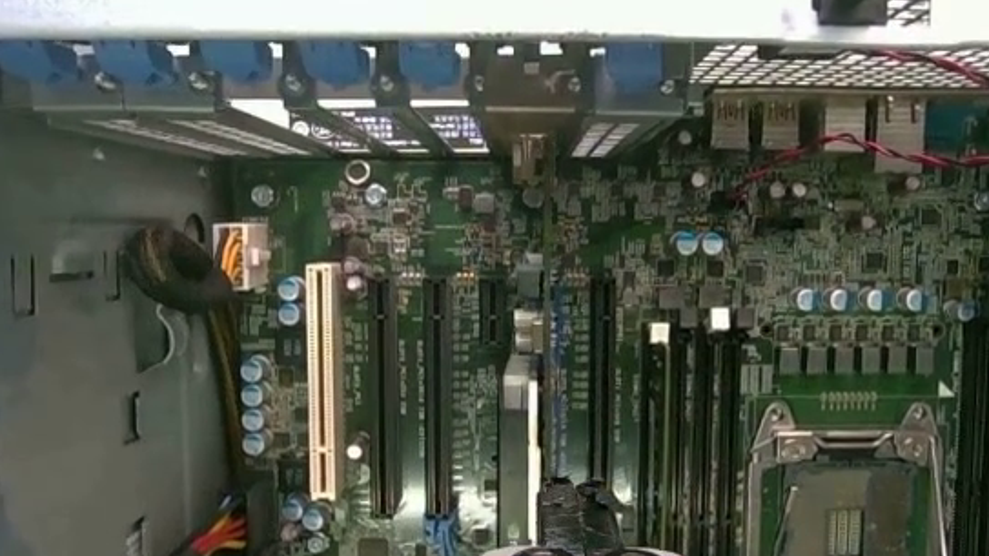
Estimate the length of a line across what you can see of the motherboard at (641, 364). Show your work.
Actual size ≈ 27.4 cm
Edge pixels: (243, 348), (959, 378)
Apparent size = √((959 − 243)² + (378 − 348)²) = 717 px
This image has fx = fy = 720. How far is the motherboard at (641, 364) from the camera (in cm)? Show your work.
Distance from the camera = focal length × actual size / apparent size = 720 × 27.4 / 717 = 27.5 cm
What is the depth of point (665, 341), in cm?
25.1
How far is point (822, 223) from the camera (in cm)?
26.9
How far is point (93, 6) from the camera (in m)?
0.113
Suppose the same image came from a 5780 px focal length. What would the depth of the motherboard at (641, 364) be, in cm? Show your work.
Distance from the camera = focal length × actual size / apparent size = 5780 × 27.4 / 717 = 220.9 cm
